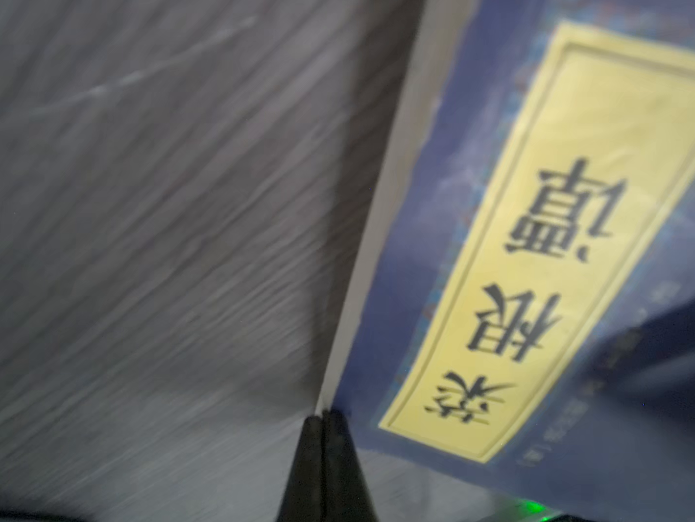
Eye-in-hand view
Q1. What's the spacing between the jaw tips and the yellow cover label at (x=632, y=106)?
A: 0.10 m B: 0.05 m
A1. A

